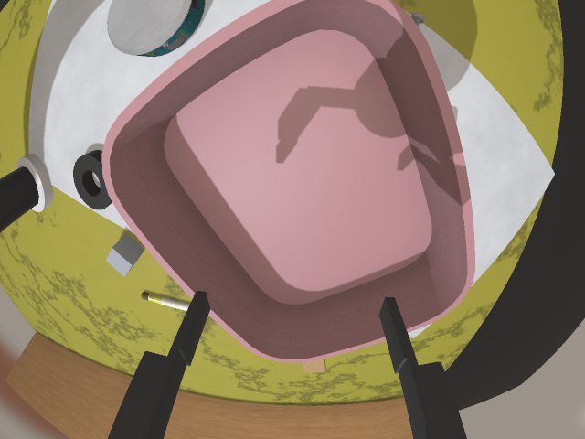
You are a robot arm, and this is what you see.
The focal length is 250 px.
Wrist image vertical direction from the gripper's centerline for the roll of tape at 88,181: up
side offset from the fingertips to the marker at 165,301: left: 18.8 cm
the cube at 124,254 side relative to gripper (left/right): left
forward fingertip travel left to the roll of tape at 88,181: 11.5 cm
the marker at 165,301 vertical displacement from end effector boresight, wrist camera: down: 14.7 cm
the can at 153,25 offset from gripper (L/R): left: 10.9 cm
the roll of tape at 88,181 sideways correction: left: 24.5 cm
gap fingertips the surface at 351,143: 14.1 cm
